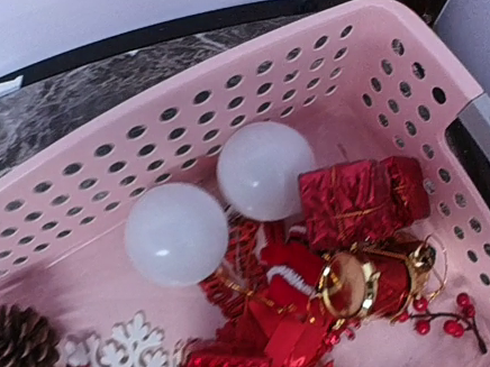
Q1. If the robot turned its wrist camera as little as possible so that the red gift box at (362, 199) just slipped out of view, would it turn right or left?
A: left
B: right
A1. A

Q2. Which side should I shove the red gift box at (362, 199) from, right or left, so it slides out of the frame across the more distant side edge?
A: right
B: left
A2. A

